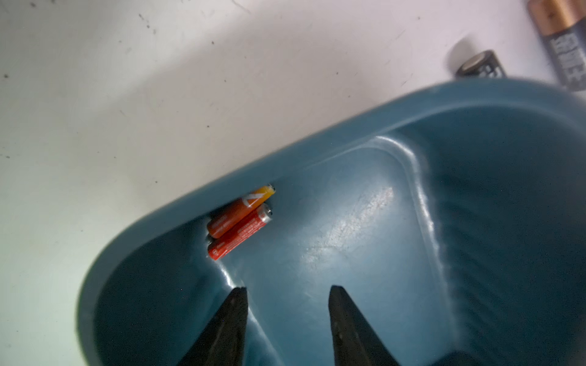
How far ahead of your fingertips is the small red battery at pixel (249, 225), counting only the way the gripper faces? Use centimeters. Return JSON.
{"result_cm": 2.8}
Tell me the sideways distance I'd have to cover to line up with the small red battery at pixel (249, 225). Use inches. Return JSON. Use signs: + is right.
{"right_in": -0.9}
